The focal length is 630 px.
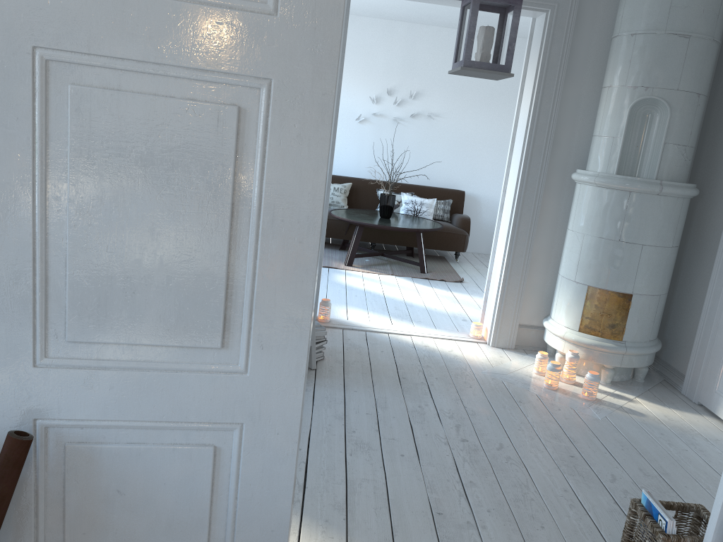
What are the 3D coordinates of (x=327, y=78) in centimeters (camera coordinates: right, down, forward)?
(-6, -39, 121)

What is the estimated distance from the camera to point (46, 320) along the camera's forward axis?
4.04ft

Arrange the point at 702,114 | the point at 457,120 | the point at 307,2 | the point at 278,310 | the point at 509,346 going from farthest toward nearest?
the point at 457,120
the point at 509,346
the point at 702,114
the point at 278,310
the point at 307,2

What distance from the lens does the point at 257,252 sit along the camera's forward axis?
127 cm

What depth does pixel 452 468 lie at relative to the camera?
2.81m

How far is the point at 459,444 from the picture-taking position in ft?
10.0

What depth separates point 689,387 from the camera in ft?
13.3

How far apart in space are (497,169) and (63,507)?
7647mm

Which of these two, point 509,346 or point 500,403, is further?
point 509,346

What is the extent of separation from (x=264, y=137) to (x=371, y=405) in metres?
2.35

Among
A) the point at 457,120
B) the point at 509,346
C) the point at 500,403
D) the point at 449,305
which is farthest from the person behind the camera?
the point at 457,120

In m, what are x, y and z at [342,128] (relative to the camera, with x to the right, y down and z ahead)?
(-0.25, -1.99, 8.11)

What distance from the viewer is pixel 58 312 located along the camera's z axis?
1232mm

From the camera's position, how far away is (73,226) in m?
1.19

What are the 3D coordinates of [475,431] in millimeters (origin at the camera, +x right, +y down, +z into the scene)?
(585, 765, 3213)

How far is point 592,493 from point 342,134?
245 inches

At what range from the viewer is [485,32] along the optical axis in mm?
2554

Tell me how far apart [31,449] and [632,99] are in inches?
146

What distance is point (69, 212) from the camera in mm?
1183

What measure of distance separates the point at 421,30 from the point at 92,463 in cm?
756

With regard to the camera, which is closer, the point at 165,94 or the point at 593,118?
the point at 165,94

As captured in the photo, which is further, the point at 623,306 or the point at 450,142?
the point at 450,142

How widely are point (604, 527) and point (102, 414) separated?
2.05 m
